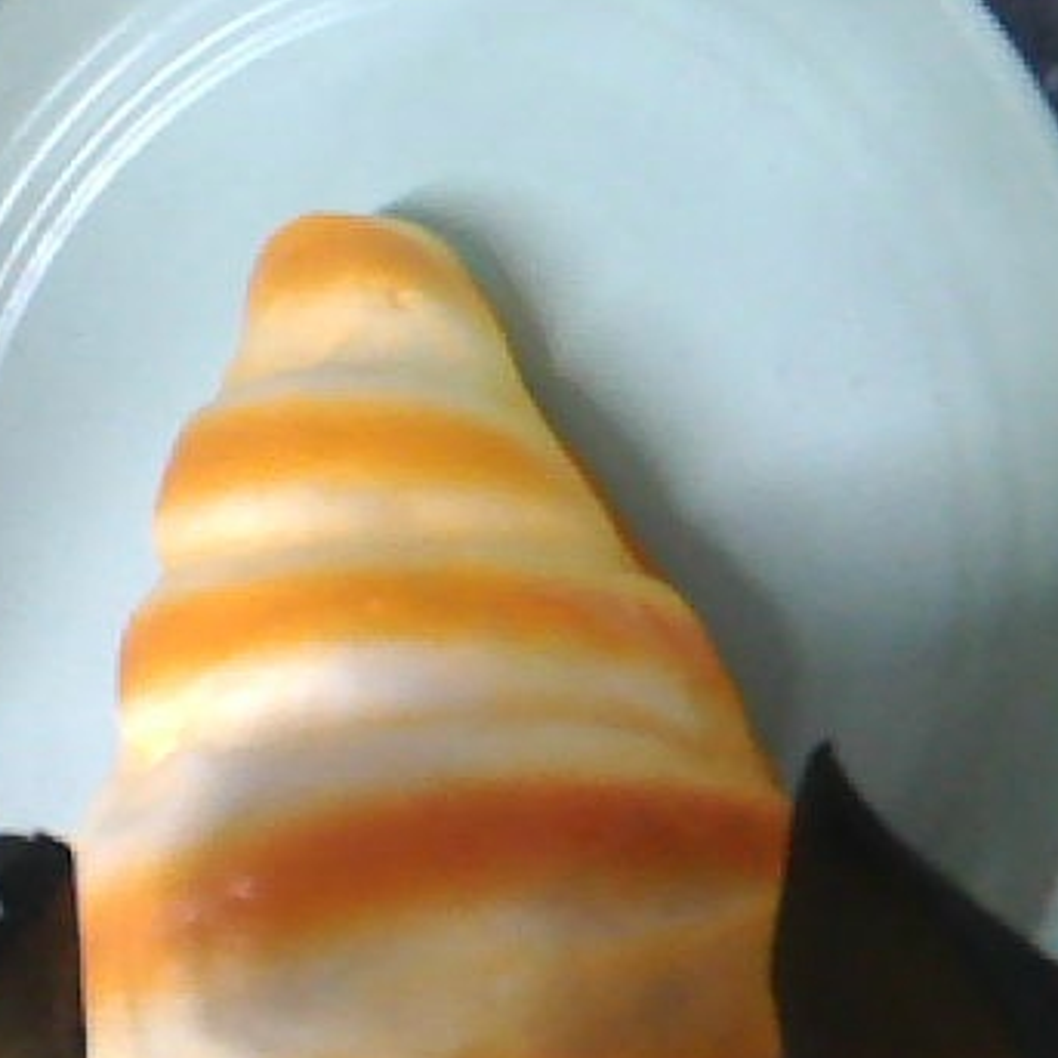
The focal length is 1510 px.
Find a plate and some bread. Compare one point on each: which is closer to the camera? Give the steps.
Plate: at (757, 183), depth ~ 17.9 cm
Bread: at (436, 840), depth ~ 13.1 cm
Comparison: 13.1 < 17.9
Closer to the camera: bread
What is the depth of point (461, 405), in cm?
16.7
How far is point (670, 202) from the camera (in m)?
0.187
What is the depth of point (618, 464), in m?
0.188
